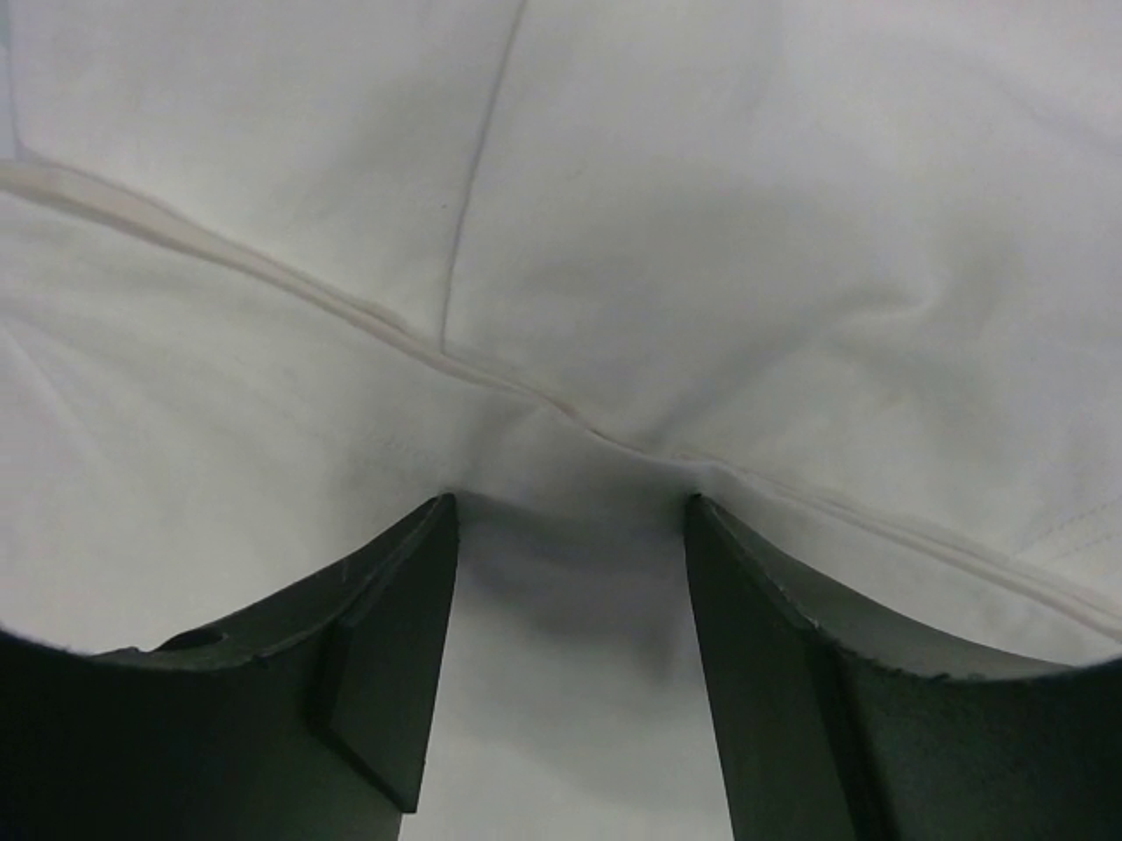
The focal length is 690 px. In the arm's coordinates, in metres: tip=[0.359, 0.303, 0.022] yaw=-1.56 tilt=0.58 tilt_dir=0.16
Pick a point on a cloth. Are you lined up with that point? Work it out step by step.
Cloth: at (579, 263)
Spot straight below the gripper: (569, 511)
Error right in the image ≈ 0.002 m
Error up in the image ≈ 0.053 m
Image right, in the arm's axes = (cos(yaw), sin(yaw)) = (cos(-1.56), sin(-1.56)) = (0.011, -1.000)
Image up, in the arm's axes = (-sin(yaw), cos(yaw)) = (1.000, 0.011)
Move = error right × image right + error up × image up = 0.002 × (0.011, -1.000) + 0.053 × (1.000, 0.011) = (0.053, -0.001) m
Goal = tip + move = (0.359, 0.303) + (0.053, -0.001) = (0.412, 0.302) m
Distance to move = √(0.053² + (-0.001)²) = 0.053 m
Lined up (within 0.02 m)? 0.053 ≥ 0.02, so no
